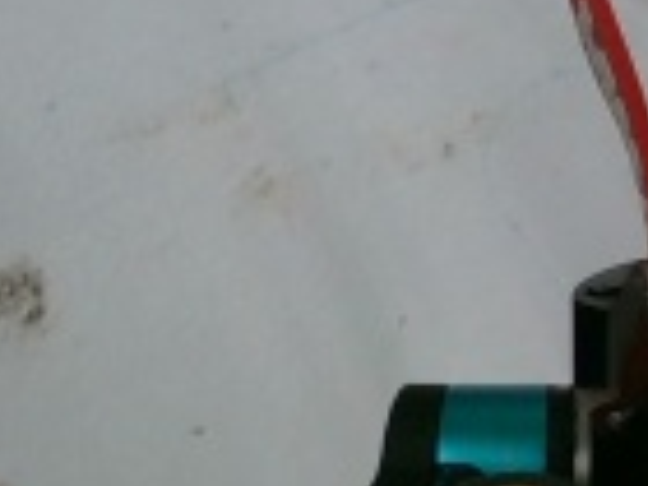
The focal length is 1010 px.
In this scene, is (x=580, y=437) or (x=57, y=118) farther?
(x=57, y=118)

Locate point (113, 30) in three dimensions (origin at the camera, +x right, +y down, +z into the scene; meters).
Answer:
(-0.064, -0.068, 0.353)

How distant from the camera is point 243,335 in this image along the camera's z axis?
282 millimetres

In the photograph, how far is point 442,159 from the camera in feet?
0.981

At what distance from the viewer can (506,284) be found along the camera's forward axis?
0.272m

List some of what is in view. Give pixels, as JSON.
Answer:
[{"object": "red ribbon", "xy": [636, 11]}]

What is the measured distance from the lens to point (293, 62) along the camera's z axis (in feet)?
1.084

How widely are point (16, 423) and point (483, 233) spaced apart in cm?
13.2

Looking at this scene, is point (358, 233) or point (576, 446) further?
point (358, 233)

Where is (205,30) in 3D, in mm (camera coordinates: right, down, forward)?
(-35, -68, 346)

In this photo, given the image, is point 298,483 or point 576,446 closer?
point 576,446

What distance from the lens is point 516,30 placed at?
1.049 ft

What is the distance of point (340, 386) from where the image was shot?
267mm

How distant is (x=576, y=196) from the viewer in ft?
0.924

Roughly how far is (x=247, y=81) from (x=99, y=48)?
0.052 metres

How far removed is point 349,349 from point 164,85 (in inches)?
4.46

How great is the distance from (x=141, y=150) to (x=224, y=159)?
0.086ft

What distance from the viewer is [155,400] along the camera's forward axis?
10.94 inches
